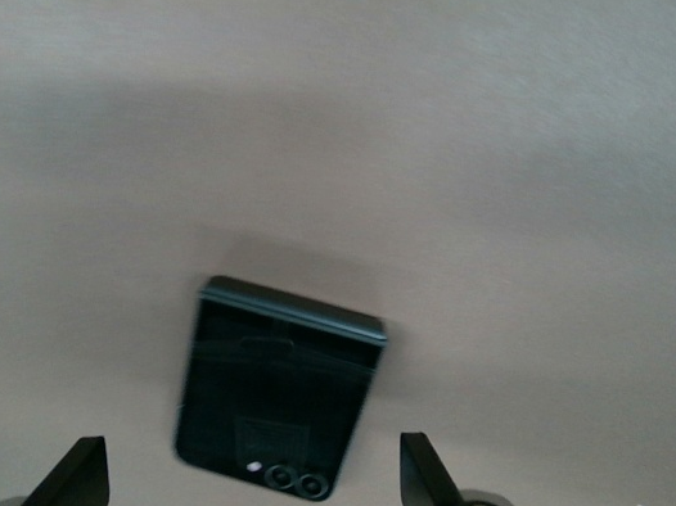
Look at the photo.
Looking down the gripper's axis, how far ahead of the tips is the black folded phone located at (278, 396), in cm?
2.5 centimetres
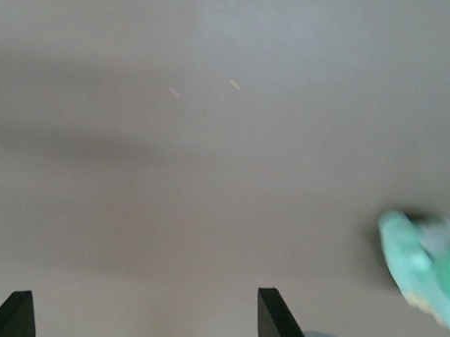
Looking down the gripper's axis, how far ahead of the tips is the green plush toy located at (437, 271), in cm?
25.9 centimetres
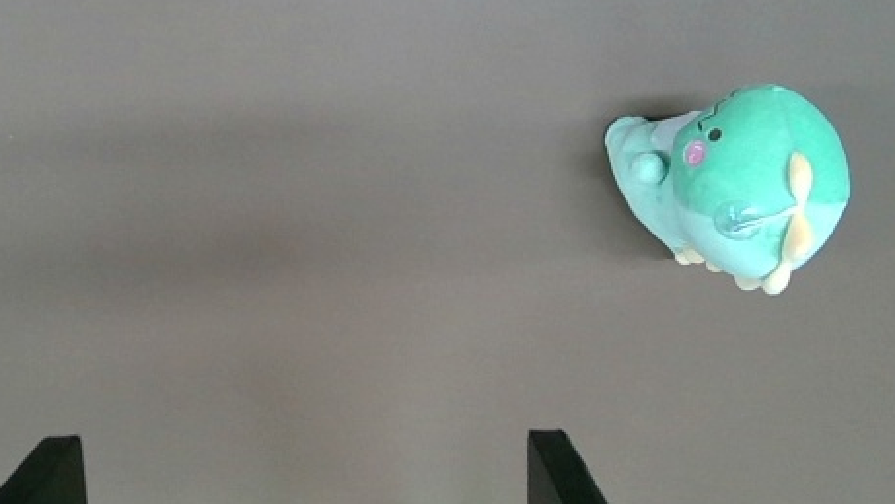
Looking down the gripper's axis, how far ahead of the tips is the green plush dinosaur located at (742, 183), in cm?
29.1 centimetres
